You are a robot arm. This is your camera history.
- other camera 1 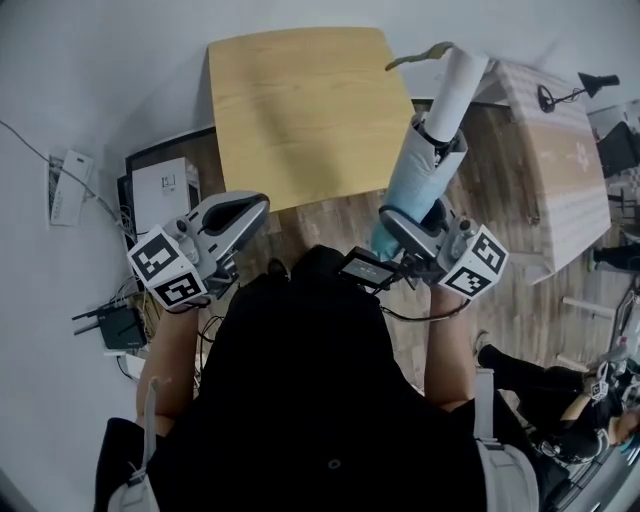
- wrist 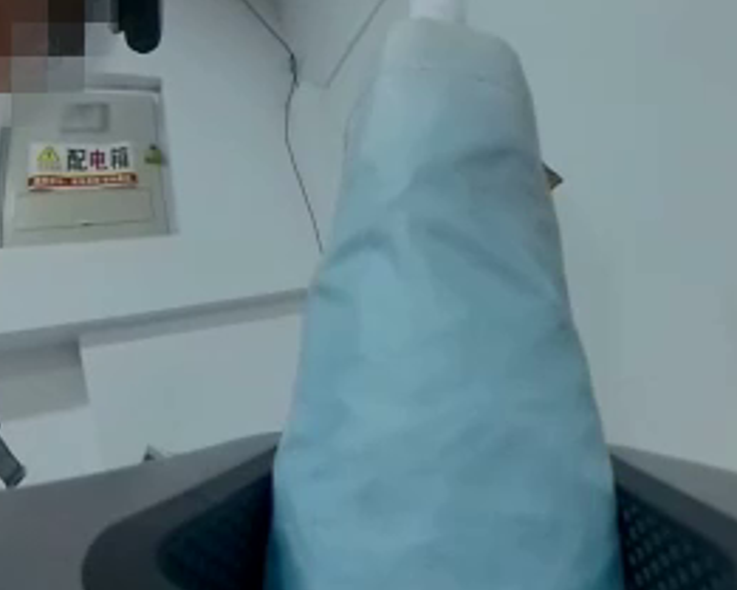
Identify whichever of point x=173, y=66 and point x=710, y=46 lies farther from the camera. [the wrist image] It would be point x=173, y=66.
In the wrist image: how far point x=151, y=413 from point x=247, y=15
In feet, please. ~4.6 feet
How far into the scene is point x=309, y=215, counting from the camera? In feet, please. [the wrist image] Depth: 4.2 feet.
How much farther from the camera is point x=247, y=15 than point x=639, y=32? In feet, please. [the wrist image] Around 3.1 feet, I think.
